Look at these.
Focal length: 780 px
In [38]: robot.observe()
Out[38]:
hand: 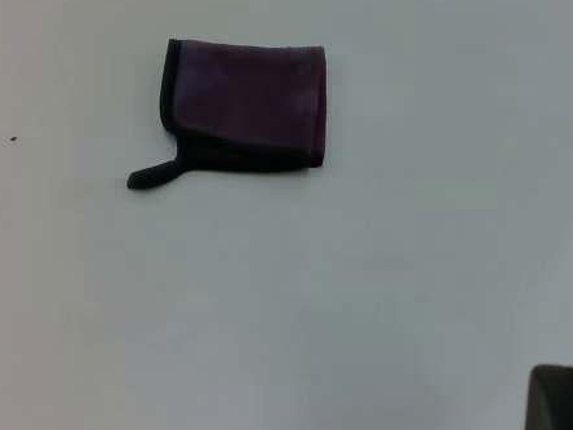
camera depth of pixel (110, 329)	499 mm
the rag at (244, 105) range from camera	576 mm
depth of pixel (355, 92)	603 mm
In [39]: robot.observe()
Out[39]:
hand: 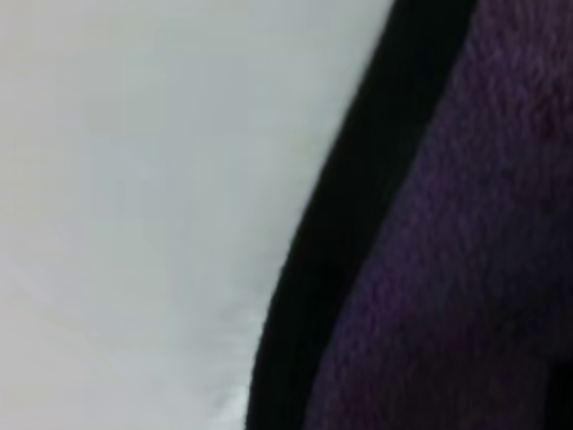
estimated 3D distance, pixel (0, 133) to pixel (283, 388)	61 mm
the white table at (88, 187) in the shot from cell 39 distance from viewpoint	130 mm
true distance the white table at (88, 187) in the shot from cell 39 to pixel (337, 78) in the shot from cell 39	45 mm
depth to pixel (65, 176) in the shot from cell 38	557 mm
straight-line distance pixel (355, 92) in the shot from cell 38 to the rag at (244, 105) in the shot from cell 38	89 mm
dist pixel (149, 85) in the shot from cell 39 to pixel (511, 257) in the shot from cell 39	61 mm
